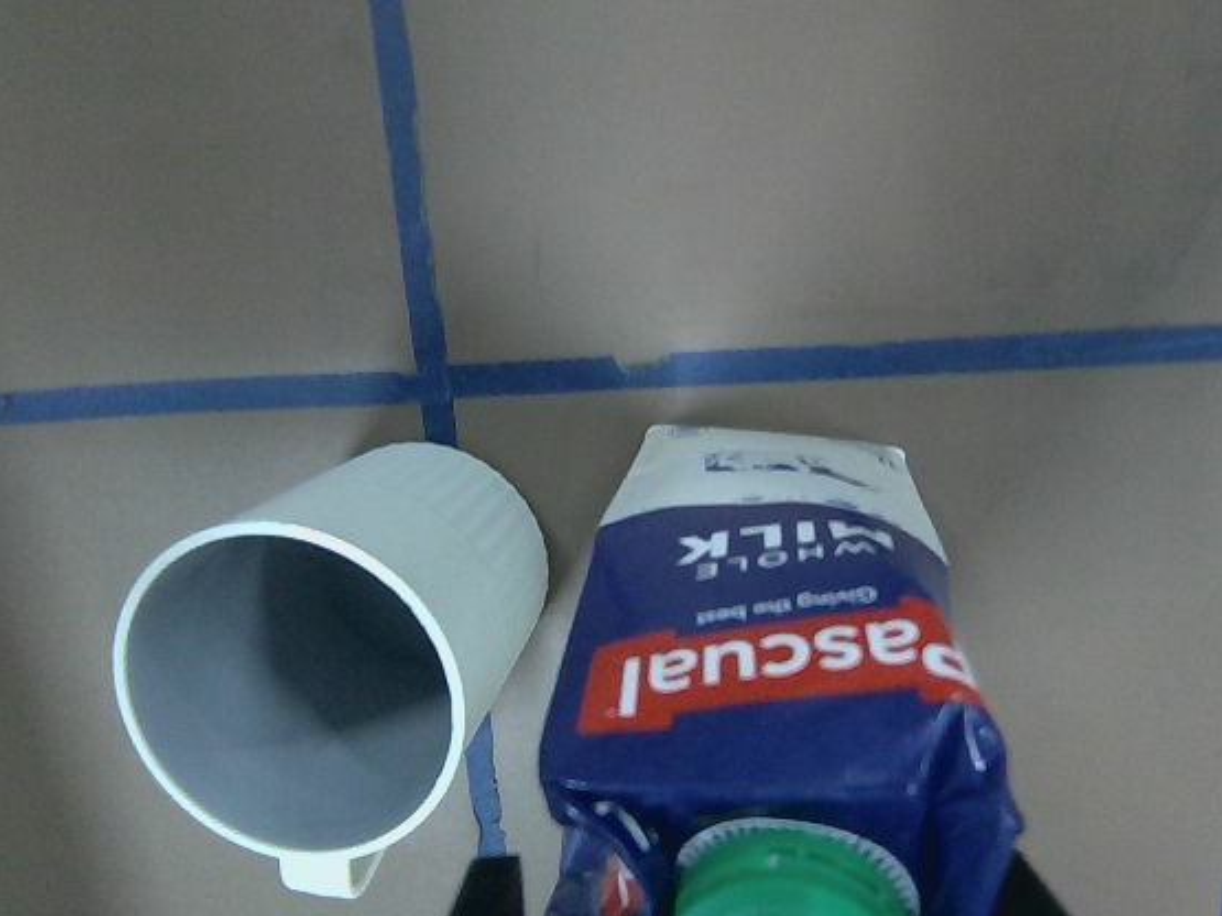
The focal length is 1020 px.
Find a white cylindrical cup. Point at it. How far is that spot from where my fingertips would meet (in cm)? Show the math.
Where the fingertips would meet: at (742, 897), depth ≈ 16.0 cm
White cylindrical cup: at (318, 648), depth ≈ 30.0 cm
Ahead = object depth − fingertip depth = 30.0 − 16.0 = 14.0 cm
Right of the fingertips ≈ -11.4 cm
Down from the fingertips ≈ -2.2 cm
Total distance = √(ahead² + right² + down²) = √(14.0² + (-11.4)² + (-2.2)²) = 18.2 cm
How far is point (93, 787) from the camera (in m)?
0.356
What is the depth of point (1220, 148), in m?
0.260
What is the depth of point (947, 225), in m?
0.272
